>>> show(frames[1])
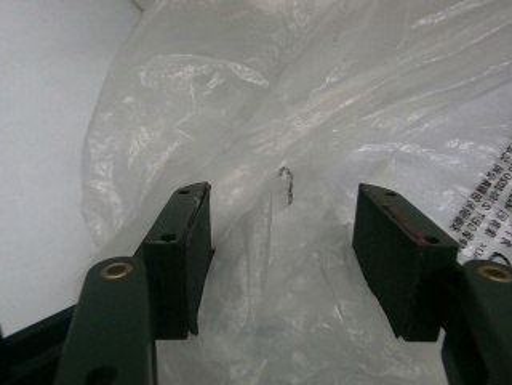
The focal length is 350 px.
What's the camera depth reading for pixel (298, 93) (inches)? It's 5.3 inches away.
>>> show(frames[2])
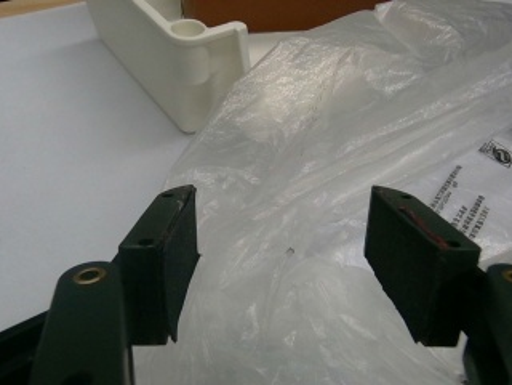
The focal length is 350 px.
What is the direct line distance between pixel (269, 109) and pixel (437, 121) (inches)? I'd say 3.8 inches.
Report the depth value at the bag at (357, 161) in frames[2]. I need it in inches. It's 7.0 inches away.
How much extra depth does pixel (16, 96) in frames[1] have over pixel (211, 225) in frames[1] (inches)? Estimated 1.7 inches.
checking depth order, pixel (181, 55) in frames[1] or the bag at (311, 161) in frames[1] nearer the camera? The bag at (311, 161) in frames[1] is nearer the lens.
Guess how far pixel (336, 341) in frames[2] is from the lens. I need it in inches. The camera is 5.7 inches from pixel (336, 341) in frames[2].
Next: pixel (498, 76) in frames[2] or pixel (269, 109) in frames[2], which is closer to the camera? Closer: pixel (269, 109) in frames[2]
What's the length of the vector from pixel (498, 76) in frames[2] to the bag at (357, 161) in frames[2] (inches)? Around 4.2 inches, point to point.
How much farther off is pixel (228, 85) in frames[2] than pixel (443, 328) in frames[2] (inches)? I'd say 4.6 inches.
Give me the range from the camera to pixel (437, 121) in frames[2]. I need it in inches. It's roughly 7.3 inches from the lens.
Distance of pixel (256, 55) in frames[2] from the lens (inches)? Approximately 11.6 inches.
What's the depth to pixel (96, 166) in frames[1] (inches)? Looks like 4.7 inches.
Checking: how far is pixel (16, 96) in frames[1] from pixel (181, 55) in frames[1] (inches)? Just about 2.8 inches.
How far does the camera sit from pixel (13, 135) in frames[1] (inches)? 5.2 inches or so.
